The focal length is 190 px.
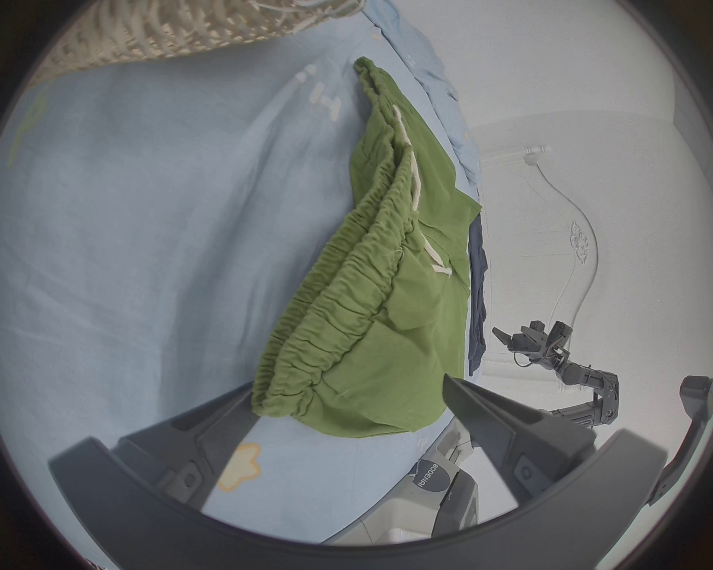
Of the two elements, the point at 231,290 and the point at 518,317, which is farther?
the point at 518,317

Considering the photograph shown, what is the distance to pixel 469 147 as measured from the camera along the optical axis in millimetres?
604

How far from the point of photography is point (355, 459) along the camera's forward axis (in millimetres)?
134

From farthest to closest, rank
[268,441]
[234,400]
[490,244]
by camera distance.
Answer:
[490,244] > [268,441] > [234,400]

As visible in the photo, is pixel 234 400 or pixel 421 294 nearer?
pixel 234 400

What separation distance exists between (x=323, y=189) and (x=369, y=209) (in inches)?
1.59

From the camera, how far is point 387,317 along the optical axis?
0.097 m

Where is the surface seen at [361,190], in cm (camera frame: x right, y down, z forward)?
(0.4, -7.2, 13.8)

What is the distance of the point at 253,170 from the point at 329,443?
17.9 cm

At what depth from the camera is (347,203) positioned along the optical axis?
0.140m

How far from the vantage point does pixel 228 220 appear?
0.250 ft

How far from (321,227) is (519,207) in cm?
126.8

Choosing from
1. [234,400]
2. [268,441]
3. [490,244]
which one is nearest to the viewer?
[234,400]

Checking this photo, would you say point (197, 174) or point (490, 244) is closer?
point (197, 174)

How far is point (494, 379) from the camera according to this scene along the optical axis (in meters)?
0.765

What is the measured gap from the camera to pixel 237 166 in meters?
0.076

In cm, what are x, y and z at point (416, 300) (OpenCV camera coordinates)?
(3.3, 0.8, 10.2)

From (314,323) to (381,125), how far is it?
5.75 inches

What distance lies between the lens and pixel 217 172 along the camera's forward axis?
6.9cm

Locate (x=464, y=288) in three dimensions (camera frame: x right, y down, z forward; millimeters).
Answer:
(265, 7, 434)

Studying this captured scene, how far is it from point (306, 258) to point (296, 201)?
3.4 cm

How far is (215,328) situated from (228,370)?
0.81 inches

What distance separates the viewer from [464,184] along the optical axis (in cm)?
65.1
